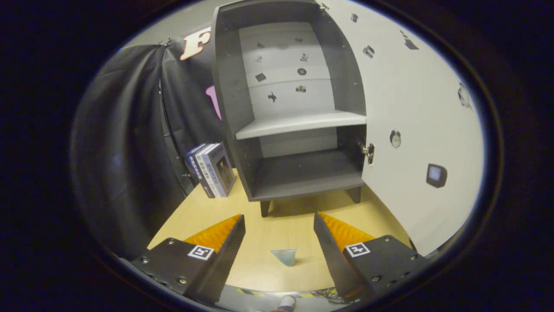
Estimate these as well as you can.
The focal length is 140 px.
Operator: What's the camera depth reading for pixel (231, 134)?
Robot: 301 millimeters
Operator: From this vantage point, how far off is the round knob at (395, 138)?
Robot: 206 millimeters
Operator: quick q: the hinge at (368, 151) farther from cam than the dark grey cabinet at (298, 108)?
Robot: no
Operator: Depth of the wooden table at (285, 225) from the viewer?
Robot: 408 millimeters
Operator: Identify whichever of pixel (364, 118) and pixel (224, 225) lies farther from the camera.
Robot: pixel (364, 118)
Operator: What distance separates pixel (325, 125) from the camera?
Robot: 307 millimeters
